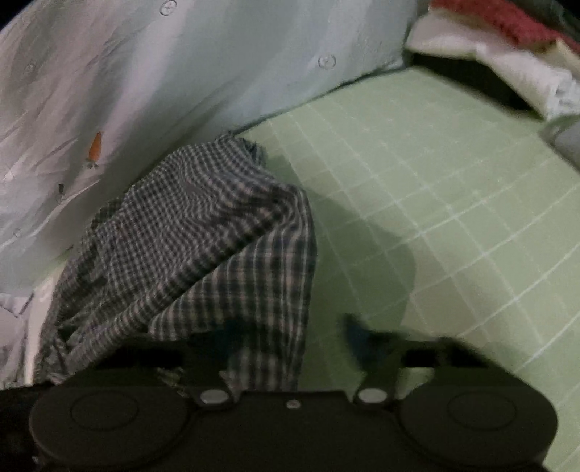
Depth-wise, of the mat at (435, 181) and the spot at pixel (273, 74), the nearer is the mat at (435, 181).
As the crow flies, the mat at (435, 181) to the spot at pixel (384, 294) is 13.3 cm.
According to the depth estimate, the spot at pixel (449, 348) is 7.6 cm from the camera.
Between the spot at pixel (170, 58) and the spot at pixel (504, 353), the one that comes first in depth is the spot at pixel (504, 353).
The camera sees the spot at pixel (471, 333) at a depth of 15.7 cm.
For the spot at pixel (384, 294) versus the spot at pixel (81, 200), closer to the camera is the spot at pixel (384, 294).
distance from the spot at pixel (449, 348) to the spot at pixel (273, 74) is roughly 47.2 cm
